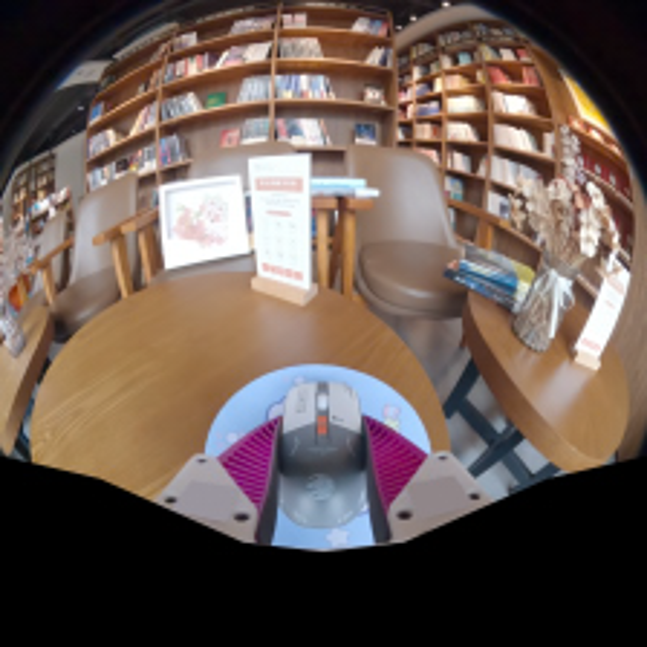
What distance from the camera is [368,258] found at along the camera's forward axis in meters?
0.775

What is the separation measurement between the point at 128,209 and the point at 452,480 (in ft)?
3.988

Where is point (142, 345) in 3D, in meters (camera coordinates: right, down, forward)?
(-0.257, 0.032, 0.290)

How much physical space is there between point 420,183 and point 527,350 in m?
0.879

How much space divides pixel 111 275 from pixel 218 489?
3.394 feet

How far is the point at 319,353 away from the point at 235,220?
642 mm

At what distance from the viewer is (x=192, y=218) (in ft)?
2.229

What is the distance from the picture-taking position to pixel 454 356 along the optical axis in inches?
42.33

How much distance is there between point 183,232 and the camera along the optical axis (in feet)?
2.213

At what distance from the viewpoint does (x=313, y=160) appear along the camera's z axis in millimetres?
1652

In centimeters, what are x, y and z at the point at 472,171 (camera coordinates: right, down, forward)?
(160.1, -162.3, 199.2)

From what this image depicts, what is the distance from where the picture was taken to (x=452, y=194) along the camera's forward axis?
235.5 centimetres

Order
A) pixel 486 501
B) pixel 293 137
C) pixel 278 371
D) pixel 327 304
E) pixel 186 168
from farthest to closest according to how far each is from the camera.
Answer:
pixel 186 168 > pixel 293 137 > pixel 327 304 > pixel 278 371 > pixel 486 501

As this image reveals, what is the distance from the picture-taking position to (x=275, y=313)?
0.359 m

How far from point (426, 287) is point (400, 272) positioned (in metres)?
0.098

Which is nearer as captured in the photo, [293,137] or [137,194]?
[137,194]

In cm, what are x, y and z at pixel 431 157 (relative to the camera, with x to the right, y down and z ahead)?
(131.5, -200.8, 237.2)

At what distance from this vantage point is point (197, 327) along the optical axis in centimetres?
32.7

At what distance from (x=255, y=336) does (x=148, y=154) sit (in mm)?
1968

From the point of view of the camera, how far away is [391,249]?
0.855 m

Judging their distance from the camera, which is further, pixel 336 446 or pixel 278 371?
pixel 278 371

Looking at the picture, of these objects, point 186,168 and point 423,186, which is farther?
point 186,168

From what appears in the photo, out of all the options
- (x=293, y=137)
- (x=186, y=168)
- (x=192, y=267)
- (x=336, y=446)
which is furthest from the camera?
(x=186, y=168)
